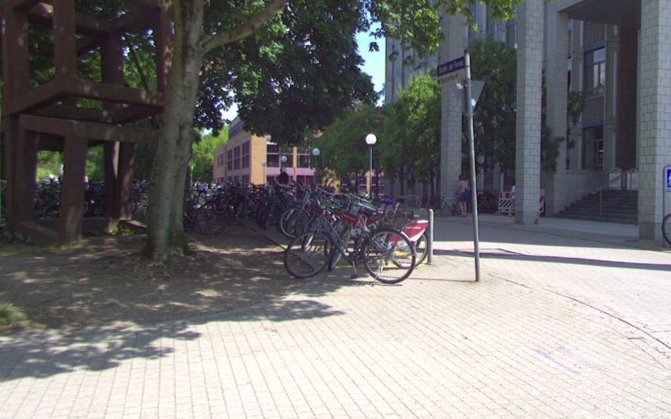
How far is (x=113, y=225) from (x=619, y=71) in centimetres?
2676

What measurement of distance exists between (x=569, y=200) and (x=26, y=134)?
2159cm

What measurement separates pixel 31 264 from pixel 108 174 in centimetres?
487

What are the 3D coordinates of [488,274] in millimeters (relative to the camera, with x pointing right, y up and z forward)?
(2173, -885, 8028)

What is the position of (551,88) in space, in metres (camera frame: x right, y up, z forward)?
(9.78, 5.25, 25.19)

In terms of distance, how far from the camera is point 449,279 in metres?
7.53

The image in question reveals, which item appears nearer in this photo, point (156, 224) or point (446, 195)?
point (156, 224)

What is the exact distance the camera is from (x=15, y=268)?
7921mm

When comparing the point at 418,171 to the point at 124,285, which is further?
the point at 418,171

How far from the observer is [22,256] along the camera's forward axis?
9.46m

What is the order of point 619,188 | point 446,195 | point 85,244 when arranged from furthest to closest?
point 619,188
point 446,195
point 85,244

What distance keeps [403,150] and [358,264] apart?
26.1 meters

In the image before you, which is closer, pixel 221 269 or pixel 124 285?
pixel 124 285

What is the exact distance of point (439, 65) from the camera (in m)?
8.09

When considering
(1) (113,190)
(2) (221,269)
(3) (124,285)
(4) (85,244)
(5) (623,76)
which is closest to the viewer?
(3) (124,285)

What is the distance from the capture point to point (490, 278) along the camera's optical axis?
7707mm

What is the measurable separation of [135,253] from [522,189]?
13.5 metres

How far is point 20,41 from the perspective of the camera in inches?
455

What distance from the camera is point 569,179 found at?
2525 centimetres

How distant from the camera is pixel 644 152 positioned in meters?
13.6

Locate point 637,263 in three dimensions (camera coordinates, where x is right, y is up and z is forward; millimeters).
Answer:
(5182, -902, 9518)

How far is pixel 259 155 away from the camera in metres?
78.2

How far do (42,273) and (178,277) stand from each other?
66.2 inches
